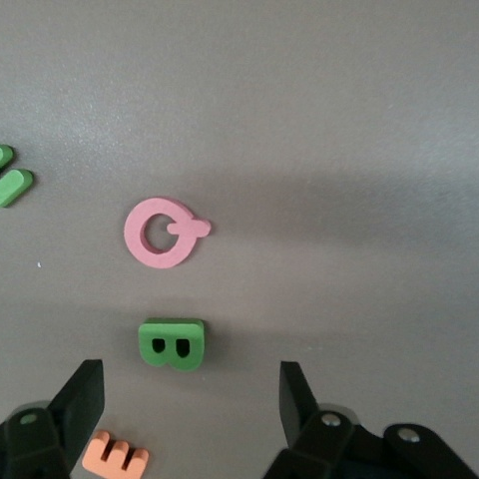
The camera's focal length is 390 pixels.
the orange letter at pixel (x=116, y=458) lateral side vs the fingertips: left
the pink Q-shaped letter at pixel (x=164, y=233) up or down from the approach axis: up
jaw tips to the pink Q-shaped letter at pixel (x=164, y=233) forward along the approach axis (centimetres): 2.5
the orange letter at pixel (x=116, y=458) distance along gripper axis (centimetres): 3.2
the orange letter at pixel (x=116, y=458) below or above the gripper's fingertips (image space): below
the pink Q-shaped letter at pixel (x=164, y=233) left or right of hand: left
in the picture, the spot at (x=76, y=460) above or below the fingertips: below
